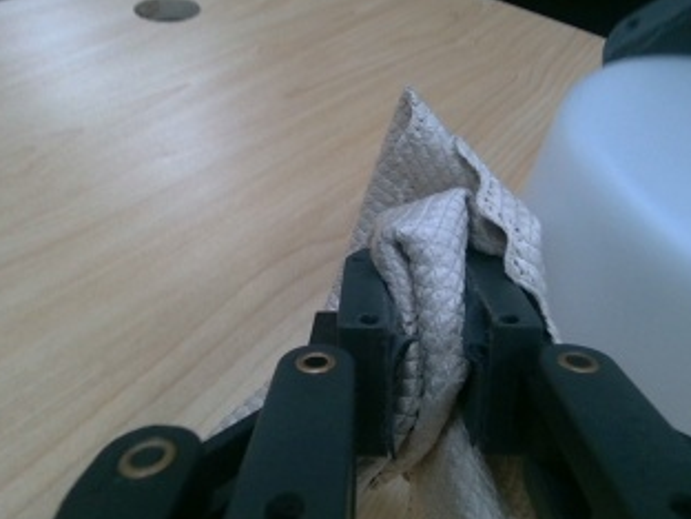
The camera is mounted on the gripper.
Compute the depth of the spot at pixel (85,307) in camera coordinates.
A: 7.7 in B: 12.8 in

A

Which is further off, the bunched beige quilted cloth @ (421,245) or the spot at pixel (145,127)?
A: the bunched beige quilted cloth @ (421,245) B: the spot at pixel (145,127)

B

Where along the depth axis is the spot at pixel (100,107), counting from the camera?
A: 17.8 in B: 7.2 in C: 11.3 in

C

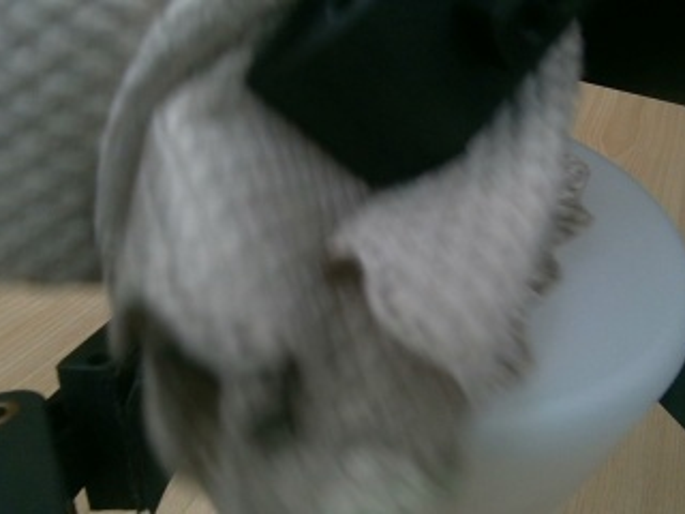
Compute the depth of the cylinder @ (609,354) in camera coordinates.
A: 0.7 in B: 2.2 in C: 1.2 in D: 0.4 in

B

Which is further off, the spot at pixel (401,191) or the spot at pixel (643,131)?
A: the spot at pixel (401,191) B: the spot at pixel (643,131)

B

Where along the depth axis is the spot at pixel (103,450), counting from the camera?
A: 1.3 in B: 5.7 in C: 2.7 in

C

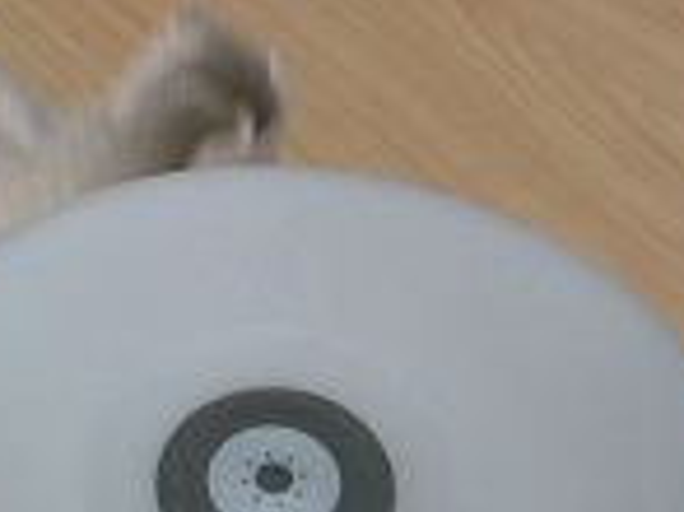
Compute the depth of the spot at pixel (183,216) in camera coordinates.
A: 1.9 in B: 3.5 in

B

Where along the depth axis is the spot at pixel (393,230), counting from the camera?
A: 7.2 in B: 3.5 in

B

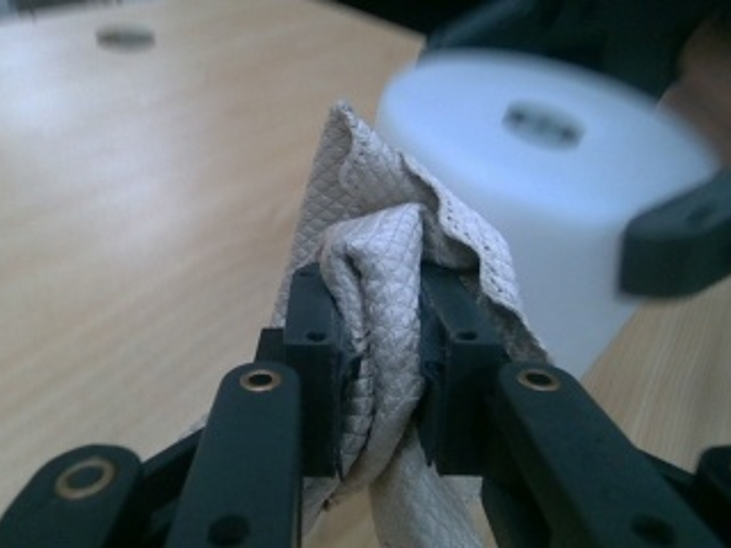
Compute the depth of the bunched quilted cloth @ (373,263) in camera coordinates.
A: 3.4 in B: 4.8 in C: 6.9 in D: 2.3 in

A

Where along the depth axis is the spot at pixel (346,446), counting from the camera?
A: 5.1 in B: 3.3 in C: 11.7 in D: 7.7 in

B

